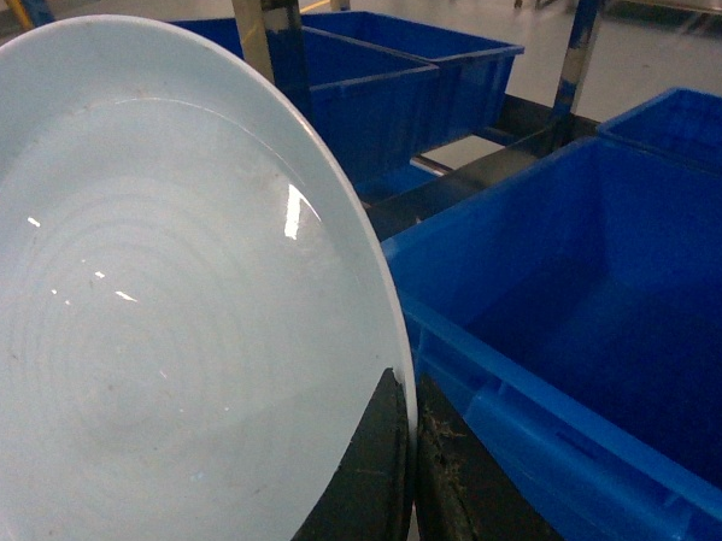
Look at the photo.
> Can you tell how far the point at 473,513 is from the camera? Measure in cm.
6.3
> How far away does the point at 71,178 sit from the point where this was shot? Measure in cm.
13.5
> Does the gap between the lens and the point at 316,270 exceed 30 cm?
no
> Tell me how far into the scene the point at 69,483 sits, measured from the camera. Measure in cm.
13.7
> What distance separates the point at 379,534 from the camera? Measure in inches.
2.4
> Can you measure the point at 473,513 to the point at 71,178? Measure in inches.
5.2
